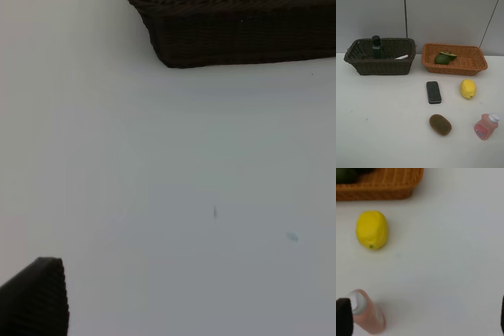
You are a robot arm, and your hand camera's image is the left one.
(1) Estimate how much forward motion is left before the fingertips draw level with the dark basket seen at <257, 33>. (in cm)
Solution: 40.8
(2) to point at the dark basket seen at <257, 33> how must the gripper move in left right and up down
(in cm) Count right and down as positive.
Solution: (+6.0, -0.4)
